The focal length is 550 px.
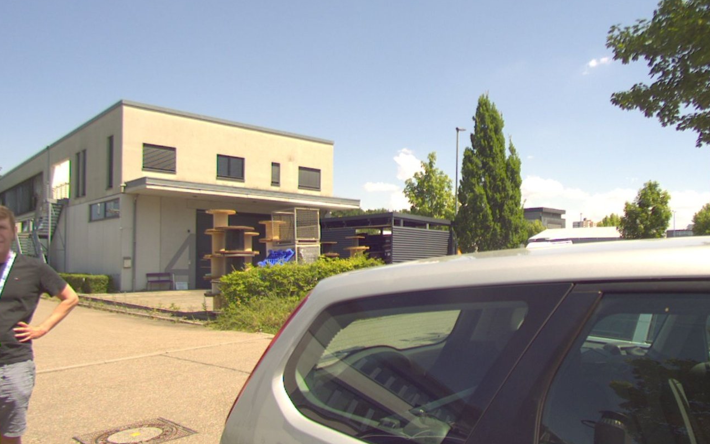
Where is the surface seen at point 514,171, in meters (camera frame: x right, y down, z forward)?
(7.67, -2.39, 26.18)

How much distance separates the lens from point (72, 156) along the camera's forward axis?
117 ft

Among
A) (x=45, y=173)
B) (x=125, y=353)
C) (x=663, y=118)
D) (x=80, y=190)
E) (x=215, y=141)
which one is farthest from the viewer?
(x=45, y=173)

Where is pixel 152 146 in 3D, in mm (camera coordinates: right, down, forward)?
(-10087, -3660, 29167)

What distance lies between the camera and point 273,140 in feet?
110

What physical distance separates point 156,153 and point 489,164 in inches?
662

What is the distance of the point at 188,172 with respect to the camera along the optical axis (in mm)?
30259

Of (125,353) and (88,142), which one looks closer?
(125,353)

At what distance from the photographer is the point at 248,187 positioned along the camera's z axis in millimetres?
32280

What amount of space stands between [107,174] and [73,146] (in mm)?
7234

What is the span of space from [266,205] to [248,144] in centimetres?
366

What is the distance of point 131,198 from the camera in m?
28.5

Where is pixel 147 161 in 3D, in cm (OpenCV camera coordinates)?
(-1205, -339, 3410)

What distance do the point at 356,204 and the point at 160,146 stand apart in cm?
1094

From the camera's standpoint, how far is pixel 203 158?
101 feet

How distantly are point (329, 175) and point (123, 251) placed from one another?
13.1m

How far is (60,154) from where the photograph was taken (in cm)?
3826

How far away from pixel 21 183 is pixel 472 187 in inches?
1558

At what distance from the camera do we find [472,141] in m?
27.6

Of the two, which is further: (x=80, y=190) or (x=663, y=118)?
(x=80, y=190)

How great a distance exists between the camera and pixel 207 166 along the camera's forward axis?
30892mm

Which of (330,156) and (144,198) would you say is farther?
(330,156)

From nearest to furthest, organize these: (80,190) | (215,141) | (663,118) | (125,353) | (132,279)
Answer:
1. (125,353)
2. (663,118)
3. (132,279)
4. (215,141)
5. (80,190)
